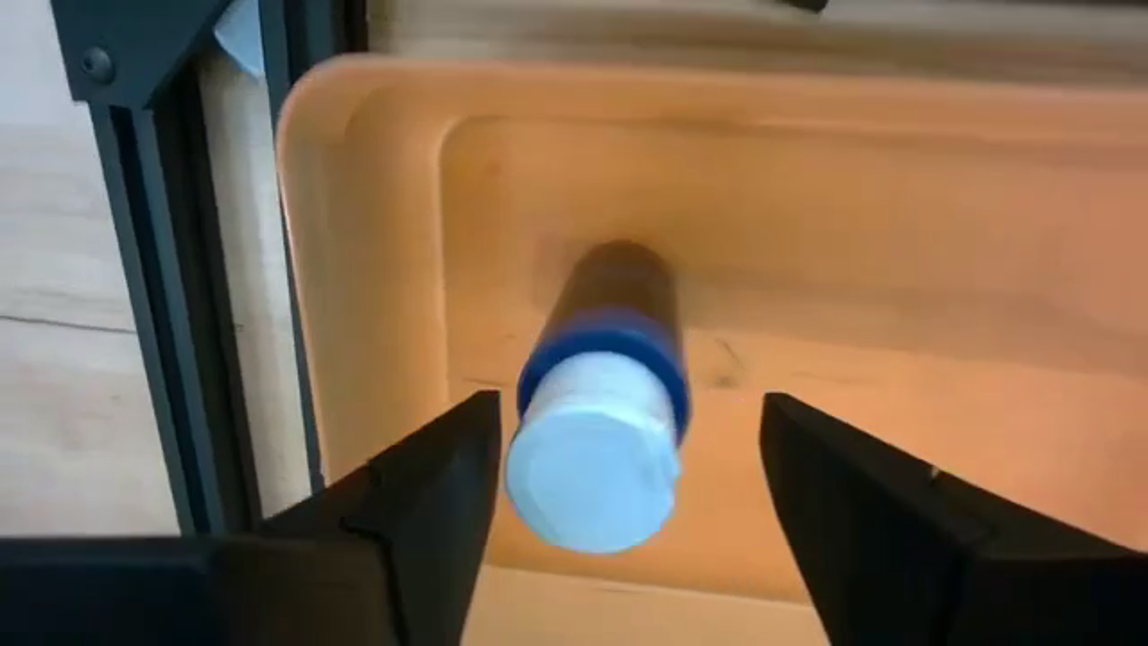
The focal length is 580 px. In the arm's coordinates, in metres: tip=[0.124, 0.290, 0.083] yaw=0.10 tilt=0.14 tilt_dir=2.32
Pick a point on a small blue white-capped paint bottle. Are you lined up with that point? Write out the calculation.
Small blue white-capped paint bottle: pixel (603, 388)
Going straight down, the gripper lands at: (631, 428)
Gap right in the image ≈ -0.005 m
Gap up in the image ≈ 0.014 m
Image right, in the arm's axes = (cos(yaw), sin(yaw)) = (cos(0.10), sin(0.10)) = (0.995, 0.100)
Image up, in the arm's axes = (-sin(yaw), cos(yaw)) = (-0.100, 0.995)
Move = gap right × image right + gap up × image up = -0.005 × (0.995, 0.100) + 0.014 × (-0.100, 0.995) = (-0.006, 0.013) m
New position = tip + move = (0.124, 0.290) + (-0.006, 0.013) = (0.118, 0.303) m
Distance to move = √((-0.006)² + 0.013²) = 0.014 m
Lined up (within 0.02 m)? 0.014 < 0.02, so yes
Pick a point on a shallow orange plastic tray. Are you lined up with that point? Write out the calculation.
Shallow orange plastic tray: pixel (894, 221)
Going straight down, the gripper lands at: (631, 428)
Gap right in the image ≈ 0.073 m
Gap up in the image ≈ 0.035 m
Image right, in the arm's axes = (cos(yaw), sin(yaw)) = (cos(0.10), sin(0.10)) = (0.995, 0.100)
Image up, in the arm's axes = (-sin(yaw), cos(yaw)) = (-0.100, 0.995)
Move = gap right × image right + gap up × image up = 0.073 × (0.995, 0.100) + 0.035 × (-0.100, 0.995) = (0.069, 0.042) m
New position = tip + move = (0.124, 0.290) + (0.069, 0.042) = (0.193, 0.332) m
Distance to move = √(0.069² + 0.042²) = 0.081 m
Lined up (within 0.02 m)? 0.081 ≥ 0.02, so no
